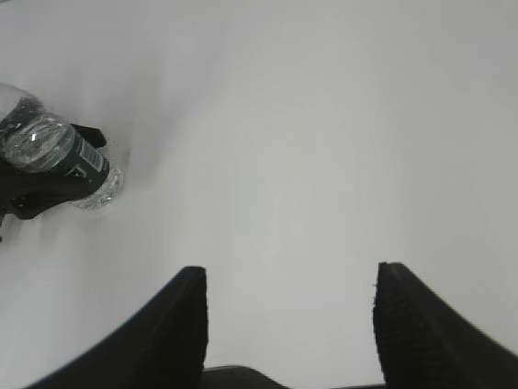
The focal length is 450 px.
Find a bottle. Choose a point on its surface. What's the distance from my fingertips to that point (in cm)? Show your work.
Where the fingertips would meet: at (291, 298), depth ≈ 12.1 cm
Bottle: at (39, 143), depth ≈ 37.6 cm
Forward = object depth - fingertip depth = 37.6 - 12.1 = 25.5 cm
Right of the fingertips ≈ -21.1 cm
Down from the fingertips ≈ -7.5 cm
Straight-line distance = √(forward² + right² + down²) = √(25.5² + (-21.1)² + (-7.5)²) = 33.9 cm
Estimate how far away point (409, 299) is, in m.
0.097
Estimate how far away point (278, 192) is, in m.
0.415
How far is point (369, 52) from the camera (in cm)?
46.2
